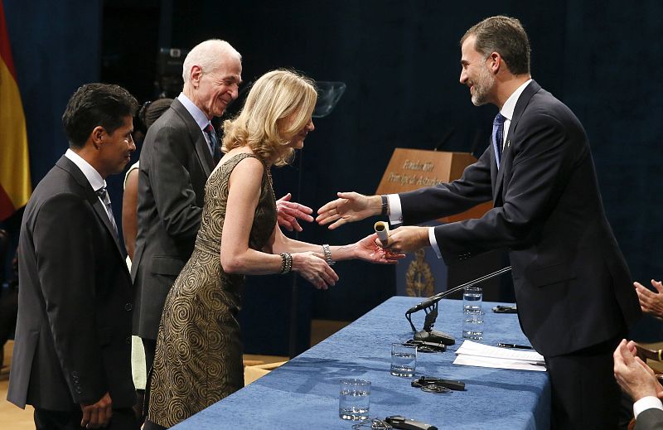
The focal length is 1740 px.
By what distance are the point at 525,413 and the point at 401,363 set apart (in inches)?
29.2

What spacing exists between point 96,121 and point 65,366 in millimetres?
854

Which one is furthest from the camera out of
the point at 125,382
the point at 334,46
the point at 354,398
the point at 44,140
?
the point at 334,46

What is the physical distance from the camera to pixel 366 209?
7.27m

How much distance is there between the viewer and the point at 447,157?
12844 mm

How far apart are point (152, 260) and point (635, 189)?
26.5ft

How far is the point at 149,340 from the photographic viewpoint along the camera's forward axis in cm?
709

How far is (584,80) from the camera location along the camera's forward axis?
47.8 feet

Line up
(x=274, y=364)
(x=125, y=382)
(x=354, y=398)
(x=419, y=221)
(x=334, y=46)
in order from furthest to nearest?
(x=334, y=46), (x=274, y=364), (x=419, y=221), (x=125, y=382), (x=354, y=398)

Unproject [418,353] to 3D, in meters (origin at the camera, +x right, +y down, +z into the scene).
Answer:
(0.30, 0.49, 6.11)

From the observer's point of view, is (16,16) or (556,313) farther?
(16,16)

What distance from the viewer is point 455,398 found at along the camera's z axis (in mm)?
4910

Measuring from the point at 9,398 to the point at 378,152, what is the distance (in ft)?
37.3

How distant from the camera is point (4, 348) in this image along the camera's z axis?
44.4 ft

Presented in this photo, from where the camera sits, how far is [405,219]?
23.7ft

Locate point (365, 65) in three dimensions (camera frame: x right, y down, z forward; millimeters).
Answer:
(326, -1423, 16484)

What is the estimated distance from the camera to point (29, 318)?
5.22m

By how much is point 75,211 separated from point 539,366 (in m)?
1.69

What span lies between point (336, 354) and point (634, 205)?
8.98m

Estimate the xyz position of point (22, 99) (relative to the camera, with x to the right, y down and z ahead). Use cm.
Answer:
(-240, -90, 1349)

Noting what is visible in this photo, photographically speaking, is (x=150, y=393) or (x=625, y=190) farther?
(x=625, y=190)

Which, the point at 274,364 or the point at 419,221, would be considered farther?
the point at 274,364

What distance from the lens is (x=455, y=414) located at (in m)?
4.59
